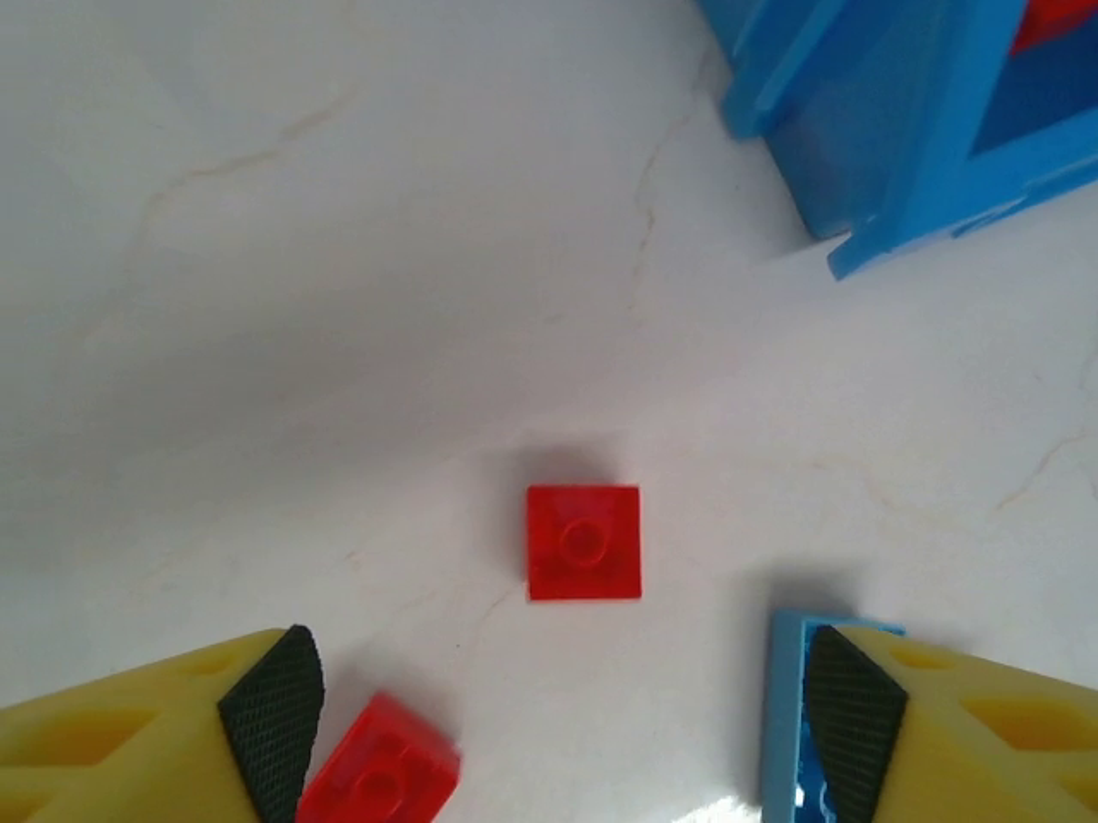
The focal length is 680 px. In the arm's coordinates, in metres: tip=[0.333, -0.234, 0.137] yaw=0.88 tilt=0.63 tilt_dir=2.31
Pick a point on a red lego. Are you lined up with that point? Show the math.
Red lego: at (580, 527)
Spot straight below the gripper: (526, 597)
Error right in the image ≈ 0.015 m
Error up in the image ≈ 0.018 m
Image right, in the arm's axes = (cos(yaw), sin(yaw)) = (cos(0.88), sin(0.88)) = (0.637, 0.771)
Image up, in the arm's axes = (-sin(yaw), cos(yaw)) = (-0.771, 0.637)
Move = error right × image right + error up × image up = 0.015 × (0.637, 0.771) + 0.018 × (-0.771, 0.637) = (-0.004, 0.023) m
Target = tip + move = (0.333, -0.234) + (-0.004, 0.023) = (0.329, -0.211) m
Length of the move = √((-0.004)² + 0.023²) = 0.023 m
Lined up (within 0.02 m)? 0.023 ≥ 0.02, so no
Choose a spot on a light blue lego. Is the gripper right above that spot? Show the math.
Light blue lego: at (795, 787)
Spot straight below the gripper: (526, 597)
Error right in the image ≈ 0.075 m
Error up in the image ≈ -0.055 m
Image right, in the arm's axes = (cos(yaw), sin(yaw)) = (cos(0.88), sin(0.88)) = (0.637, 0.771)
Image up, in the arm's axes = (-sin(yaw), cos(yaw)) = (-0.771, 0.637)
Move = error right × image right + error up × image up = 0.075 × (0.637, 0.771) + (-0.055) × (-0.771, 0.637) = (0.090, 0.023) m
Target = tip + move = (0.333, -0.234) + (0.090, 0.023) = (0.423, -0.211) m
Length of the move = √(0.090² + 0.023²) = 0.093 m
Lined up (within 0.02 m)? 0.093 ≥ 0.02, so no
